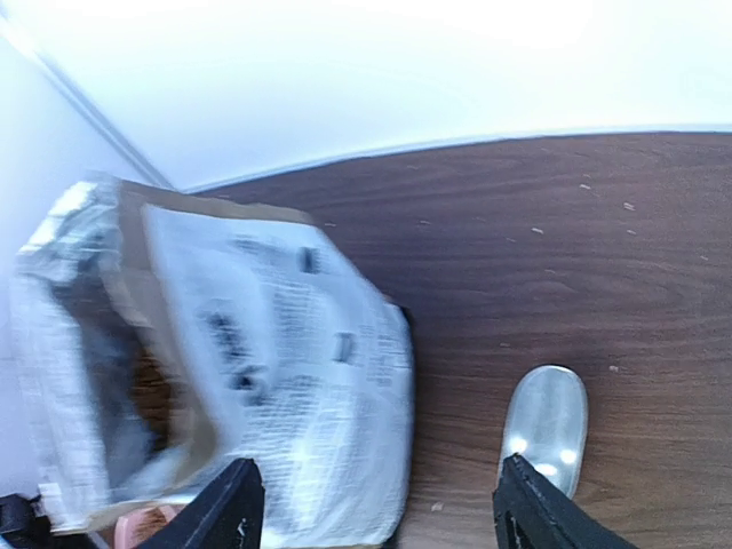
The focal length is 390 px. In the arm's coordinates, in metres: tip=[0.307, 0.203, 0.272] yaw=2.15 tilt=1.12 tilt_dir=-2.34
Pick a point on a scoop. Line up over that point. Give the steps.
Scoop: at (544, 429)
Where the gripper would land: (504, 503)
Error right in the image ≈ 0.044 m
Error up in the image ≈ 0.047 m
Image right, in the arm's axes = (cos(yaw), sin(yaw)) = (cos(2.15), sin(2.15)) = (-0.547, 0.837)
Image up, in the arm's axes = (-sin(yaw), cos(yaw)) = (-0.837, -0.547)
Move = error right × image right + error up × image up = 0.044 × (-0.547, 0.837) + 0.047 × (-0.837, -0.547) = (-0.063, 0.011) m
Goal = tip + move = (0.307, 0.203) + (-0.063, 0.011) = (0.244, 0.214) m
Length of the move = √((-0.063)² + 0.011²) = 0.064 m
Lined up before moving (within 0.02 m)? 0.064 ≥ 0.02, so no
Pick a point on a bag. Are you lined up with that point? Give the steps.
Bag: at (214, 308)
Where the gripper would land: (504, 503)
Error right in the image ≈ -0.086 m
Error up in the image ≈ 0.080 m
Image right, in the arm's axes = (cos(yaw), sin(yaw)) = (cos(2.15), sin(2.15)) = (-0.547, 0.837)
Image up, in the arm's axes = (-sin(yaw), cos(yaw)) = (-0.837, -0.547)
Move = error right × image right + error up × image up = -0.086 × (-0.547, 0.837) + 0.080 × (-0.837, -0.547) = (-0.020, -0.116) m
Goal = tip + move = (0.307, 0.203) + (-0.020, -0.116) = (0.287, 0.087) m
Length of the move = √((-0.020)² + (-0.116)²) = 0.118 m
Lined up (within 0.02 m)? 0.118 ≥ 0.02, so no
